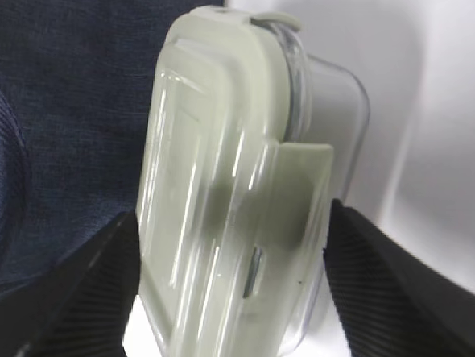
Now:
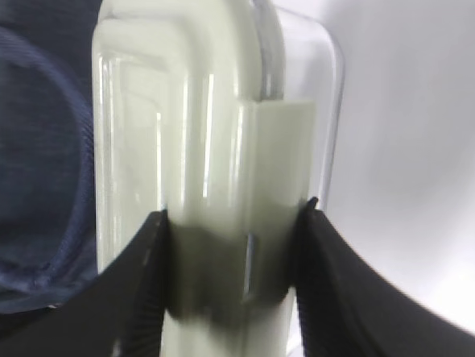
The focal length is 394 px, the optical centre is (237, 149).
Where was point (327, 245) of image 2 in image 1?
on the gripper
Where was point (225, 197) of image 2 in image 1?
moved
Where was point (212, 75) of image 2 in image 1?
moved
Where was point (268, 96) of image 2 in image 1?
moved
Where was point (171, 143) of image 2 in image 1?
moved
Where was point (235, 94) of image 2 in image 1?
moved
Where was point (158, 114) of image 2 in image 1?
moved
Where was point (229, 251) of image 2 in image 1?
moved
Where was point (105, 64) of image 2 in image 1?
moved
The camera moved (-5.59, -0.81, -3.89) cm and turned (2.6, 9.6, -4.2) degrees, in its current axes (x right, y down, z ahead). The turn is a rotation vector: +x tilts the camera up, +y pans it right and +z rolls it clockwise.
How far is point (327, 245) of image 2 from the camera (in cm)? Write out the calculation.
Same point in image 1: it moves with the camera, so can't triangulate
Estimated depth ~ 9.2 cm
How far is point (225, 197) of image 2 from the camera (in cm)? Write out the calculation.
Same point in image 1: it moved, so can't triangulate
Estimated depth ~ 9.5 cm
